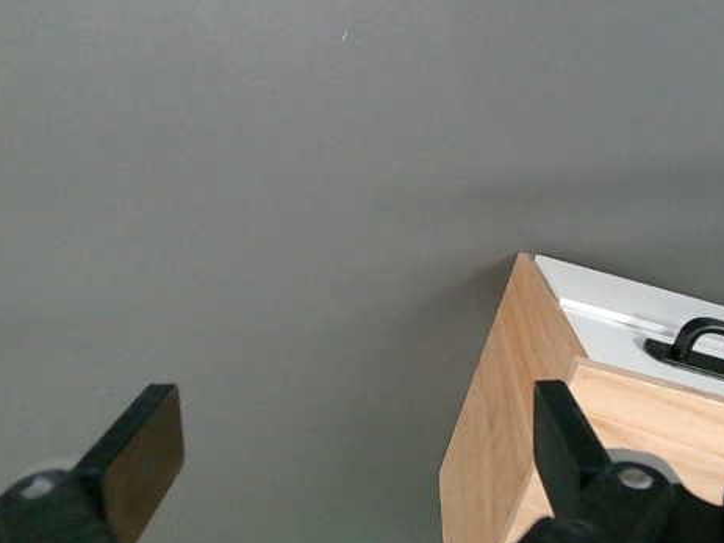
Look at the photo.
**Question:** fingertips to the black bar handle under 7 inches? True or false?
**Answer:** false

